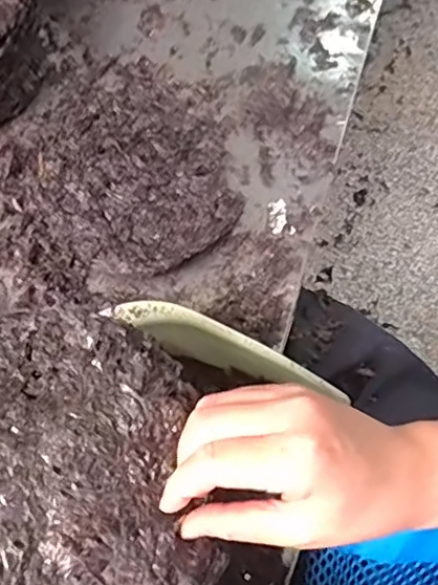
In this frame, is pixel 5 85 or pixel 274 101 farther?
pixel 274 101

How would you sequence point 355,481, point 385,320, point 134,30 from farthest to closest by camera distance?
point 385,320, point 134,30, point 355,481

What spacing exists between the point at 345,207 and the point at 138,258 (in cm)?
91.9

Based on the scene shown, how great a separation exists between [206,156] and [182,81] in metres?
0.099

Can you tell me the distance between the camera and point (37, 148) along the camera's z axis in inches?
22.33

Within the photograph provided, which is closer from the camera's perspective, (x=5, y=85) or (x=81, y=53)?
(x=5, y=85)

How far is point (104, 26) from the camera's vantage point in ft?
2.126

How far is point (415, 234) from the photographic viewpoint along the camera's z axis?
135.5 centimetres

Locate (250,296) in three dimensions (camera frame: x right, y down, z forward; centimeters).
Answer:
(2.8, 0.5, 53.5)

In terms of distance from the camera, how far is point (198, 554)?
0.286 m

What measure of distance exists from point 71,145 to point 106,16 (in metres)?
0.177

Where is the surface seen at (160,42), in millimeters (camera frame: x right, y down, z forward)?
(-62, -258, 642)

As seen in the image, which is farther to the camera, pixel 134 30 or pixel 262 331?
pixel 134 30

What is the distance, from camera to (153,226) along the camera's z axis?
0.547 metres

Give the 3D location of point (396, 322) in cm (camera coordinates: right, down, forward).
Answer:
(36.8, 6.7, 126.4)

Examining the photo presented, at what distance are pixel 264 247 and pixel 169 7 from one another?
0.300 m

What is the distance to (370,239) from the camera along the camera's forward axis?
134.1 cm

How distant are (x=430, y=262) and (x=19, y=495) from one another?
120.3cm

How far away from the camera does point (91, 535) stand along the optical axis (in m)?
0.277

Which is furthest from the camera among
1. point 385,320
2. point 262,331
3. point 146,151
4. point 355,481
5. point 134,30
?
point 385,320

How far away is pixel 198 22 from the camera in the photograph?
0.658m

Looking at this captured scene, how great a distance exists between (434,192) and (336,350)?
38.47 inches

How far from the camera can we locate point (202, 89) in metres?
0.622
